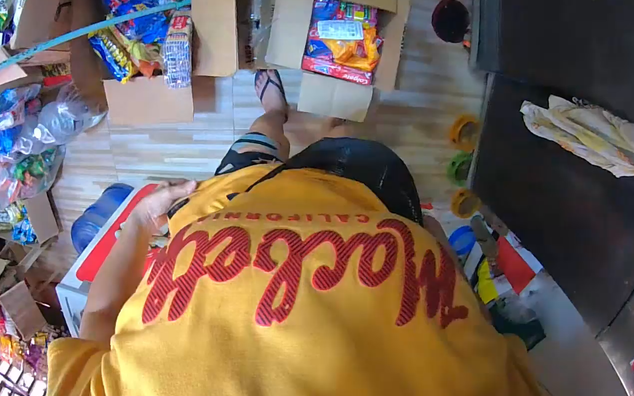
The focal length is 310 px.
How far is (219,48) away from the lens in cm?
72.1

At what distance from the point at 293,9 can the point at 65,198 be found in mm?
1479

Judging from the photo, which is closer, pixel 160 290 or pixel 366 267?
pixel 160 290

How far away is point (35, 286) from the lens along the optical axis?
4.592 ft

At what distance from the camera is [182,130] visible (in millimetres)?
1180

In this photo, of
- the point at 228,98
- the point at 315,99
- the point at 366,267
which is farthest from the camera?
the point at 228,98

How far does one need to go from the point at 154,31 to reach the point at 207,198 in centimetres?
65.4

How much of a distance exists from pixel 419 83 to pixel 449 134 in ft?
0.949

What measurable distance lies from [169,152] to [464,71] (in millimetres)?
1332

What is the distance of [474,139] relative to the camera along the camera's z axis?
130.4cm

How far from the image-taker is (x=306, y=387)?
0.488 feet

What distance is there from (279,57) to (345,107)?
0.847ft

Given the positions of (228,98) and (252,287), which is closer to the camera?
(252,287)

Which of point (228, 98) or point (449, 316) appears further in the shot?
point (228, 98)

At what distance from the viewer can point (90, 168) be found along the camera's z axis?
3.719 feet

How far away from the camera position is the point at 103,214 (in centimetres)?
109.4

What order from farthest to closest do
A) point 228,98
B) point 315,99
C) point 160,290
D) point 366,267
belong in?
point 228,98
point 315,99
point 366,267
point 160,290

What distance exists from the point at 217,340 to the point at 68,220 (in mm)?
1761

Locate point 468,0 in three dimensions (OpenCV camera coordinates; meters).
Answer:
(0.677, -0.786, 0.978)

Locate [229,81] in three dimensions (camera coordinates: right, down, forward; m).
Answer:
(-0.332, -0.445, 1.083)

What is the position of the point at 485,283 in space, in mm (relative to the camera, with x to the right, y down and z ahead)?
(901, 474, 1411)

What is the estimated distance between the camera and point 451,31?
106.4cm

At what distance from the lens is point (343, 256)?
0.207 m
